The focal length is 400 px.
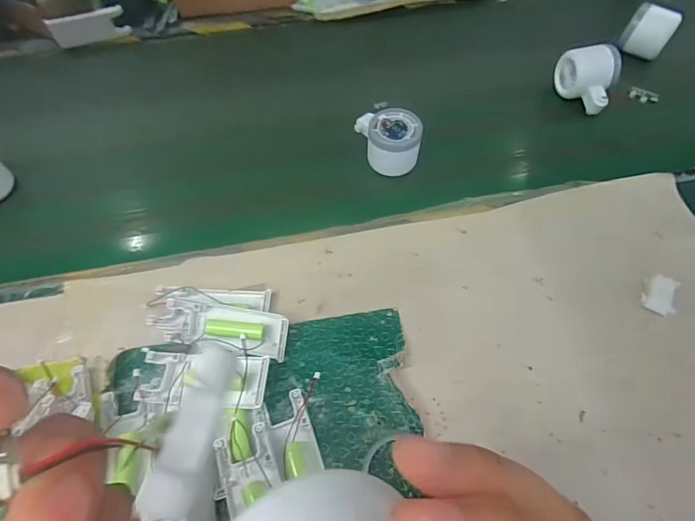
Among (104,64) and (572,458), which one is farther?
(104,64)

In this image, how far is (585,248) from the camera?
41.0cm

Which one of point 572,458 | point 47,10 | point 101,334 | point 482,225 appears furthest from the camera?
point 47,10

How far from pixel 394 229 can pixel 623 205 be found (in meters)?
0.24

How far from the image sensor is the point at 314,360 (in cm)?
35.0

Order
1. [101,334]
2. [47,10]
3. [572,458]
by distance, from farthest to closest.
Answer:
[47,10]
[101,334]
[572,458]

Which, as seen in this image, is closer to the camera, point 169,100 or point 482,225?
point 482,225

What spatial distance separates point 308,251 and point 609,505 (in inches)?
12.52

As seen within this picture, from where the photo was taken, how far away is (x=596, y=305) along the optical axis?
379 mm

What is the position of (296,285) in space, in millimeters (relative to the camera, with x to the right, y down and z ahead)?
(-49, 24, 387)

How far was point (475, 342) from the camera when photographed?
14.01 inches

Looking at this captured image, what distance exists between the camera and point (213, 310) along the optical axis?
34.8cm

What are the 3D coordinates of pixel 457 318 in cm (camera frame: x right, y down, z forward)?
(10.0, 5.3, 36.7)

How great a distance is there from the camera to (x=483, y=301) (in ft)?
1.24

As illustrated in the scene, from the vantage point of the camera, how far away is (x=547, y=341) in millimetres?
355

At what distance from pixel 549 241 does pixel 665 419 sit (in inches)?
7.03

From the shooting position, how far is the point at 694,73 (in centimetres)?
76.1

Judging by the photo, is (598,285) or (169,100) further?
(169,100)

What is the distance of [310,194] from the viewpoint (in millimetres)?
606

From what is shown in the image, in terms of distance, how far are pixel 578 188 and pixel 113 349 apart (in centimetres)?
49.2

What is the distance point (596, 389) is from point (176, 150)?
1.845ft

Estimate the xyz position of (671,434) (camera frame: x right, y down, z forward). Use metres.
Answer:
(0.260, 0.140, 0.323)

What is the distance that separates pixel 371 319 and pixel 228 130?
38.0cm
